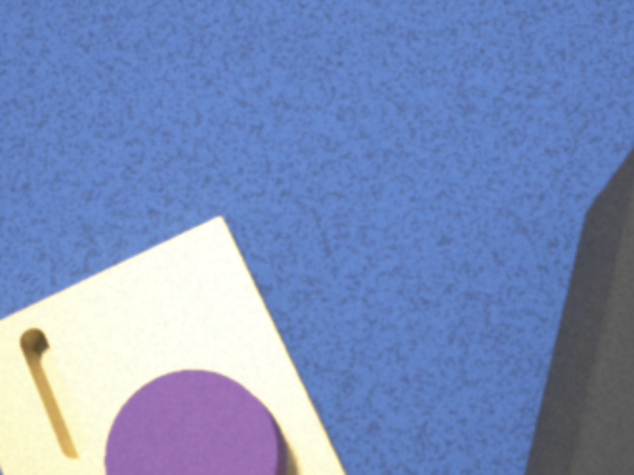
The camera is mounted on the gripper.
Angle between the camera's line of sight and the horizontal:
72 degrees
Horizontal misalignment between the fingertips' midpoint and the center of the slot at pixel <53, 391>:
2.7 inches
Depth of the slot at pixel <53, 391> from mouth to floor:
0.5 inches
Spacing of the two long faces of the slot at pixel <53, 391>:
0.3 inches
